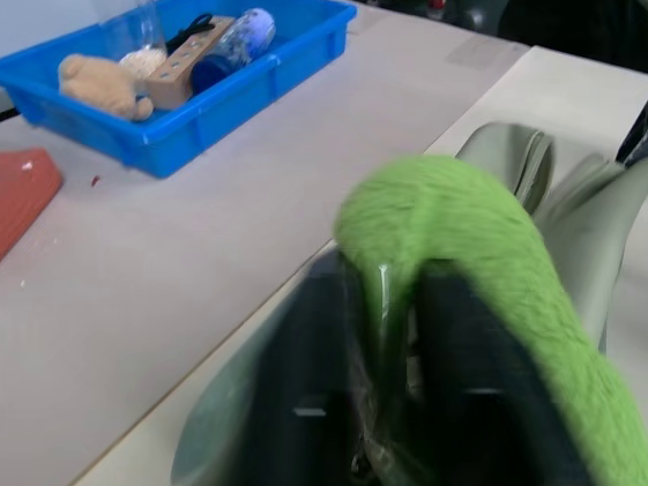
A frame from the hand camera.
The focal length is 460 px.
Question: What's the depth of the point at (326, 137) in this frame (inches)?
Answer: 18.8

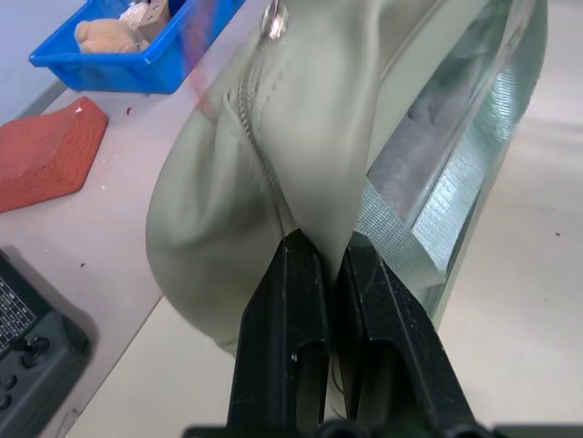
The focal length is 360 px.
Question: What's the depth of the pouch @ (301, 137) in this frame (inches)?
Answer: 3.0

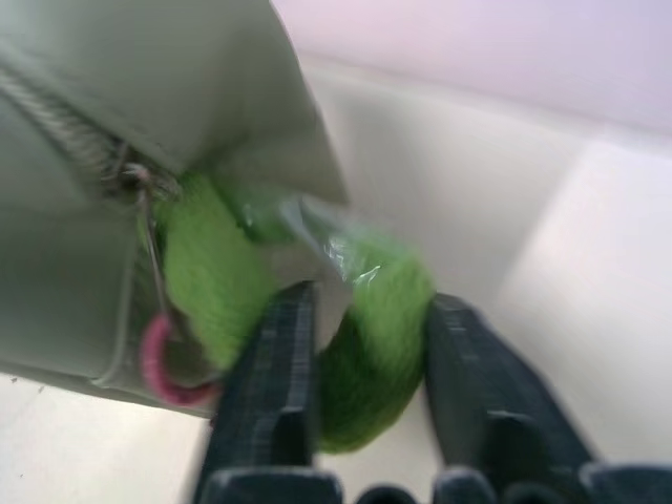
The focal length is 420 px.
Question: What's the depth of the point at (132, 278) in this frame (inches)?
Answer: 3.6

